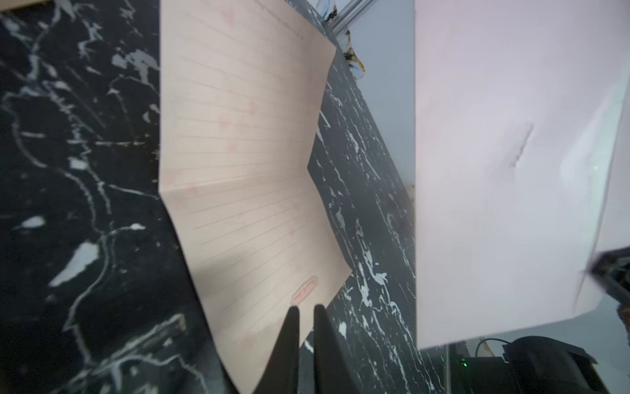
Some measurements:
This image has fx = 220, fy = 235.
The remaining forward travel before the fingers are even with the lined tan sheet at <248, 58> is 7.3 centimetres.
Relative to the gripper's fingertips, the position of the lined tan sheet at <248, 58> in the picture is higher.
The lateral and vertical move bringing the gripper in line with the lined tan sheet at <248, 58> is 3.2 centimetres to the left and 9.5 centimetres up.
